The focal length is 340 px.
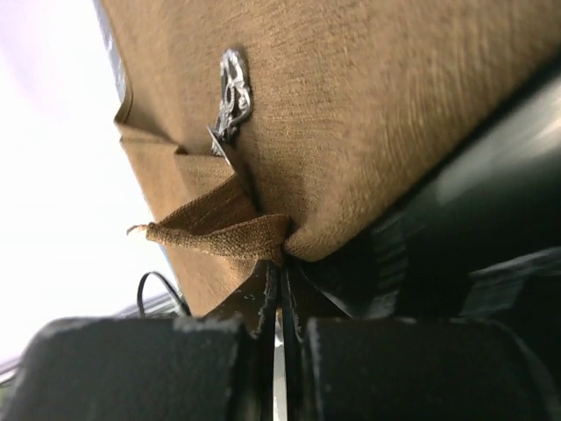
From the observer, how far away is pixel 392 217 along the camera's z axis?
88 millimetres

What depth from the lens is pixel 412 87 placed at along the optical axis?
0.07m

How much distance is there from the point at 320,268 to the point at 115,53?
35.7cm

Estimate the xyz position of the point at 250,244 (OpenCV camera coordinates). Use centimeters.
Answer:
(-1.2, 1.1, 12.1)

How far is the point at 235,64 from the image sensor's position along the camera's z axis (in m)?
0.13

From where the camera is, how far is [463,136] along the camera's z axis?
0.07 m

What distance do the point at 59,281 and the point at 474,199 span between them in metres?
0.72

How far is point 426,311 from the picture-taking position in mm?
88

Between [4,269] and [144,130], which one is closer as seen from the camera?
[144,130]

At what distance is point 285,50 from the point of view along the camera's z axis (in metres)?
0.10

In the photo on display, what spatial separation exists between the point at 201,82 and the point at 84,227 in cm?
52.0

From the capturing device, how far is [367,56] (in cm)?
7.7

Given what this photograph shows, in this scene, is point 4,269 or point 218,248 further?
point 4,269

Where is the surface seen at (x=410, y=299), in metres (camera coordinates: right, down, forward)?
(0.034, 0.023, 0.092)

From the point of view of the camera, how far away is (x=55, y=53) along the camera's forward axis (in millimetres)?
425

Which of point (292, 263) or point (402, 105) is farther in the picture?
point (292, 263)

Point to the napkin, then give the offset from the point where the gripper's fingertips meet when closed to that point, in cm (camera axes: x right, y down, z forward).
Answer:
[377,115], offset (2.3, -4.2, -7.2)

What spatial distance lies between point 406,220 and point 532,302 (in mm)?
30
